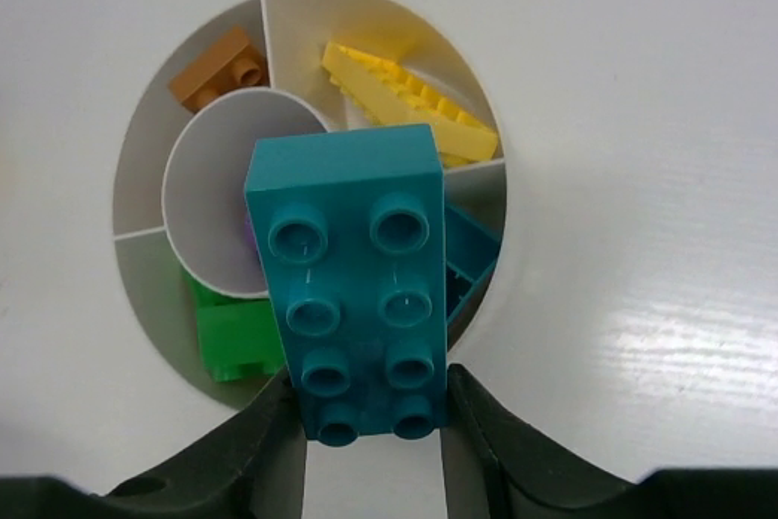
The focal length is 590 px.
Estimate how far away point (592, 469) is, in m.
0.08
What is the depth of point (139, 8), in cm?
33.0
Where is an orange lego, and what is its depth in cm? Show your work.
Pixel: (231, 64)
Edge pixels: (186, 106), (256, 50)
Span in pixels = sqrt((256 - 186)^2 + (106 - 50)^2) = 90 px
Physical span: about 3.3 cm
Depth = focal length * physical span / span in pixels = 590 * 3.3 / 90 = 21.6 cm
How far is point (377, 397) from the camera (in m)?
0.12
